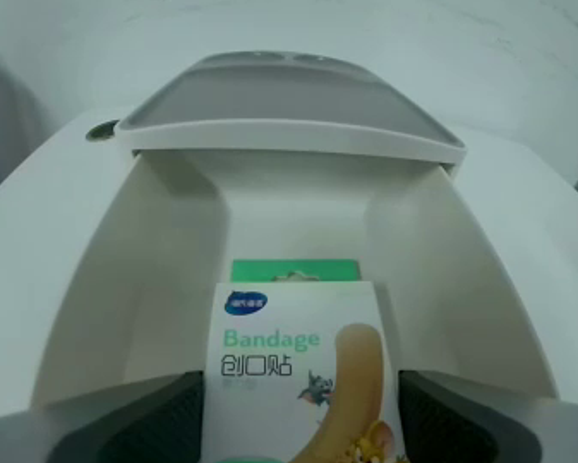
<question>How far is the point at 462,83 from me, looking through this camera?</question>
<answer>39.8cm</answer>
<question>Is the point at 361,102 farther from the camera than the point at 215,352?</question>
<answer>yes</answer>
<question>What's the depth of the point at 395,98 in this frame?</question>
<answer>19.0cm</answer>
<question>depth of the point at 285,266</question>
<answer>11.5cm</answer>
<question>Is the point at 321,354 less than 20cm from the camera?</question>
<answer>yes</answer>
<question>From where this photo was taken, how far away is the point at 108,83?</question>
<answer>37.7cm</answer>
